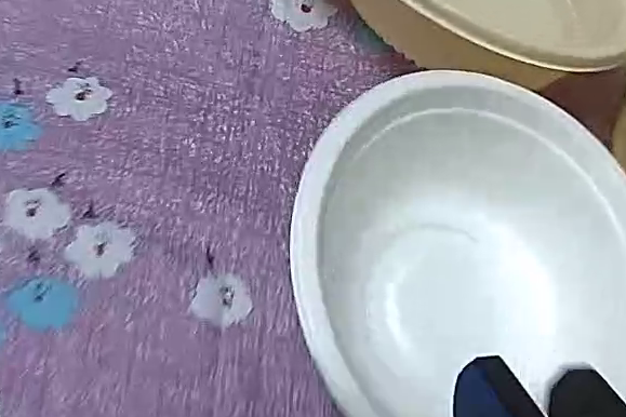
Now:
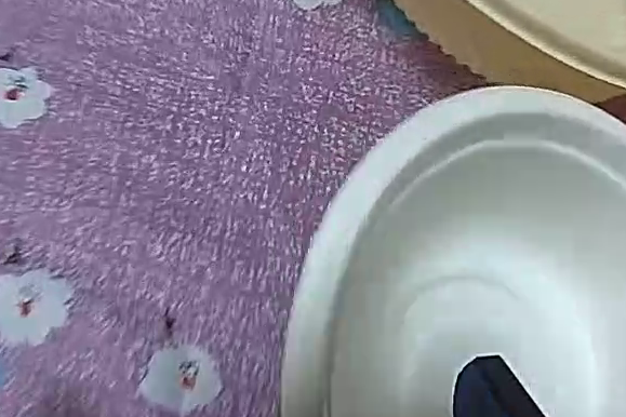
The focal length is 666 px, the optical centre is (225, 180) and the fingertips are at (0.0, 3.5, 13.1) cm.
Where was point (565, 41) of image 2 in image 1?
[499, 37]
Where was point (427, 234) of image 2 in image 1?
[387, 189]
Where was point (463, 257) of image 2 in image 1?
[422, 208]
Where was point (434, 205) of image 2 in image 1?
[388, 164]
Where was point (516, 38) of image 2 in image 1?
[461, 39]
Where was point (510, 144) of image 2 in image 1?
[443, 111]
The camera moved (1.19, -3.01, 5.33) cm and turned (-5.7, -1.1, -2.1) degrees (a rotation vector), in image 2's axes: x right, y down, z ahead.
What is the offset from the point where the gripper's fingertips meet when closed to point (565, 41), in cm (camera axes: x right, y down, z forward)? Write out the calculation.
Same point in image 1: (499, 37)
Lens distortion: significant, but it mostly cancels in the depth
With the camera's turn undone = (499, 37) rotated by (5.7, 1.1, 2.1) degrees = (528, -25)
Shift in y = -25 − 41 = -66 px
Pixels from centre = -25 − 180 = -205 px
Depth = (focal length × move down − pixels from centre × move ahead) ÷ shift = (666 × (-3.01) − (-205) × 5.33) ÷ (-66) = (-2004.66 − (-1092.65)) ÷ (-66) = -912.01 ÷ (-66) = 13.8 cm
Right of the camera ≈ 7.9 cm
Down from the camera ≈ -3.2 cm
Offset = (right, down, depth) − fingertips = (7.9, -3.2, 13.8) − (0.0, 3.5, 13.1) = (7.9, -6.7, 0.7) cm
Between the fingers? no
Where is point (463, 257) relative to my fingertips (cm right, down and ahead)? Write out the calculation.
Same point in image 1: (422, 208)
Lens distortion: small
With the camera's turn undone = (422, 208) rotated by (5.7, 1.1, 2.1) degrees = (436, 149)
Shift in y = 149 − 257 = -108 px
Pixels from centre = 149 − 180 = -31 px
Depth = (focal length × move down − pixels from centre × move ahead) ÷ shift = (666 × (-3.01) − (-31) × 5.33) ÷ (-108) = (-2004.66 − (-165.23)) ÷ (-108) = -1839.43 ÷ (-108) = 17.0 cm
Right of the camera ≈ 6.4 cm
Down from the camera ≈ 2.1 cm
Offset = (right, down, depth) − fingertips = (6.4, 2.1, 17.0) − (0.0, 3.5, 13.1) = (6.4, -1.4, 3.9) cm
Between the fingers? no
